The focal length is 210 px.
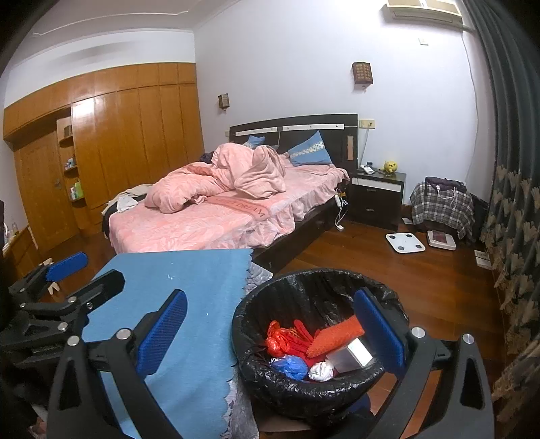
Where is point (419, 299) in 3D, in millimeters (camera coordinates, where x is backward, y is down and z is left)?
(-924, 400, -861)

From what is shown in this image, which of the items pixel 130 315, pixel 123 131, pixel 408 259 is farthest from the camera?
pixel 123 131

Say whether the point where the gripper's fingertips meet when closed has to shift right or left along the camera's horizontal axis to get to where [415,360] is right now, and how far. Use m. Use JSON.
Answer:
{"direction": "right", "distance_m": 0.054}

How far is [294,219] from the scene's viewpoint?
4.462 feet

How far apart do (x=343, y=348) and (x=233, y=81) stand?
3.39 m

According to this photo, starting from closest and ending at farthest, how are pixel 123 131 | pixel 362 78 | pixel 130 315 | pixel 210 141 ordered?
1. pixel 130 315
2. pixel 362 78
3. pixel 123 131
4. pixel 210 141

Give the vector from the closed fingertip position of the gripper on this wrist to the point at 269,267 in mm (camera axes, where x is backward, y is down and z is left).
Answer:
(-1095, 183, 5)

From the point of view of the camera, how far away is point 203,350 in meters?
0.34

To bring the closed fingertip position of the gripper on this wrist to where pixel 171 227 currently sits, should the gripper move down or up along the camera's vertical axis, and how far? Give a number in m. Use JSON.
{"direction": "up", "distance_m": 0.054}

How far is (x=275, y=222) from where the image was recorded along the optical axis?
1.22 m

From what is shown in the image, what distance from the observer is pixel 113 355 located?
52 millimetres

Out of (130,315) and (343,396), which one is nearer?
(343,396)

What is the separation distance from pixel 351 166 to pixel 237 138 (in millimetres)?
1760

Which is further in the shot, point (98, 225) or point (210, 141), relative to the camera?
point (210, 141)

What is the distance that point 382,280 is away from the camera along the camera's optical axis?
1131mm

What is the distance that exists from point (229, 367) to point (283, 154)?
7.448 ft

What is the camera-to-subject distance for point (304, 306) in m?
0.49

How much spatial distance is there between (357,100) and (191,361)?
2.31 metres

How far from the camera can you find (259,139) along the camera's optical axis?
7.888ft

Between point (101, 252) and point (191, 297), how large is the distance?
2306 mm

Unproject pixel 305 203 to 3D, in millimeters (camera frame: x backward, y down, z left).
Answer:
(-1441, -187, -249)

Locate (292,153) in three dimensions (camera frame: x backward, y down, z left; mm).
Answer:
(-2135, -837, -241)

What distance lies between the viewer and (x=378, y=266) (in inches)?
49.73

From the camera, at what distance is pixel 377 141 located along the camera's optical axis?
1.73 meters

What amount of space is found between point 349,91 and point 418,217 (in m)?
1.41

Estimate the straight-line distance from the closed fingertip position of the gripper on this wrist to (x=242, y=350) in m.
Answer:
0.24

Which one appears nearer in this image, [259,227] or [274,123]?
[259,227]
